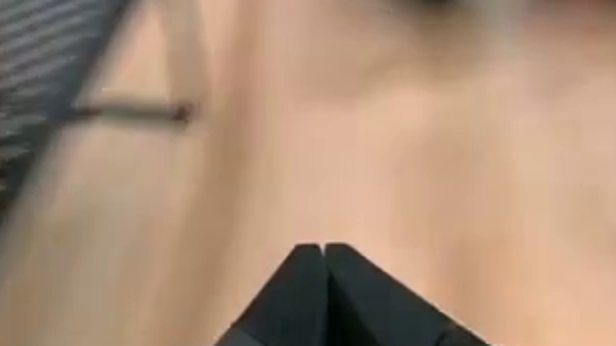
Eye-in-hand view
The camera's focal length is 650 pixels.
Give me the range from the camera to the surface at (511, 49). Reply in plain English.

Somewhere near 456 millimetres.

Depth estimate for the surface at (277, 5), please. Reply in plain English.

Roughly 488 millimetres from the viewpoint.

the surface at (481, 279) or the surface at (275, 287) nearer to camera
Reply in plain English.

Should be the surface at (275, 287).

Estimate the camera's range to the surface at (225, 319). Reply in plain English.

Roughly 323 millimetres from the viewpoint.

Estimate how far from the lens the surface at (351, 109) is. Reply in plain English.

I'd say 417 millimetres.

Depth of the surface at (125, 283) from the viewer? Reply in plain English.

Somewhere near 334 millimetres.

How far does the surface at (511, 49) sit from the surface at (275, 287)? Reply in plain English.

approx 408 millimetres

